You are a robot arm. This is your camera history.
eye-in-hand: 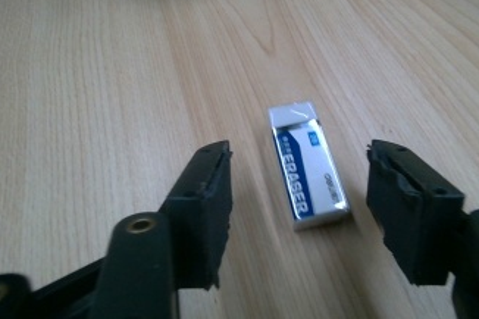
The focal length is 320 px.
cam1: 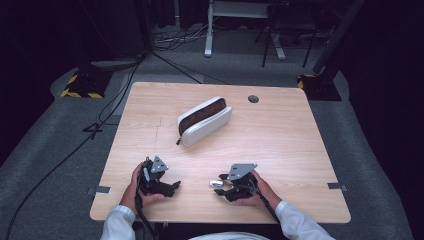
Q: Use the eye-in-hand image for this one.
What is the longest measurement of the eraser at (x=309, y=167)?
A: 4.4 cm
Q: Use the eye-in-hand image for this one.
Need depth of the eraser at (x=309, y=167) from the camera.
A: 10.5 cm
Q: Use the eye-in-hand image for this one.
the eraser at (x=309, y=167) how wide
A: 1.7 cm
